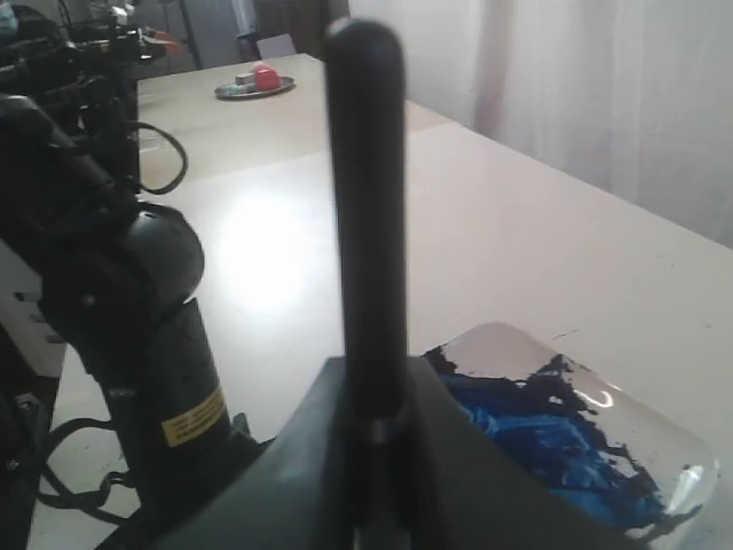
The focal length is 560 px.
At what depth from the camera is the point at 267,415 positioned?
515 millimetres

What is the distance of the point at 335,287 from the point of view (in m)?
0.701

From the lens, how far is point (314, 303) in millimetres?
675

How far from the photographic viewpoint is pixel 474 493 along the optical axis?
6.9 centimetres

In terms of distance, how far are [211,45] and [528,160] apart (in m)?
1.963

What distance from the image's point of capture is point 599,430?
0.449 meters

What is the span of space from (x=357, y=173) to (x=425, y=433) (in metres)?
0.040

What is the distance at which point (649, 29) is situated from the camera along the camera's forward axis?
0.808 m

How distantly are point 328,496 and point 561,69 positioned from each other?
1050 millimetres

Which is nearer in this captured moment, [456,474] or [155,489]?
[456,474]

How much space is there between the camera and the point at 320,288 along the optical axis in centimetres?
70.3

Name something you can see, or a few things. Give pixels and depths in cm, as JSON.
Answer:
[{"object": "brush handle", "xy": [367, 206], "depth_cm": 8.1}, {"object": "dish", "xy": [641, 442], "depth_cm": 43.2}]

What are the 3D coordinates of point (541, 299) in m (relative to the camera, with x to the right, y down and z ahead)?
(0.195, 0.055, 0.630)

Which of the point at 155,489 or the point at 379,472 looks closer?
the point at 379,472

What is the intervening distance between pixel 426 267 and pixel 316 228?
0.703 ft

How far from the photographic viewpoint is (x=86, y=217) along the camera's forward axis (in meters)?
0.276

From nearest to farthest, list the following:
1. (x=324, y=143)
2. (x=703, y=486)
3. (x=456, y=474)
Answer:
(x=456, y=474) → (x=703, y=486) → (x=324, y=143)

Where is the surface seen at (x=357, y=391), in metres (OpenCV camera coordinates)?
(-0.001, 0.024, 0.096)
